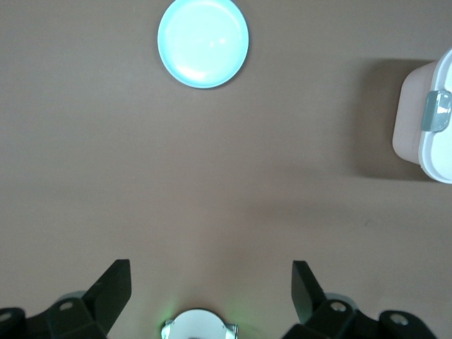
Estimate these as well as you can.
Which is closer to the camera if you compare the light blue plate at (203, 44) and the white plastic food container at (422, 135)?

The white plastic food container

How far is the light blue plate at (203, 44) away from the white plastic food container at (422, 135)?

Roughly 17.5 inches

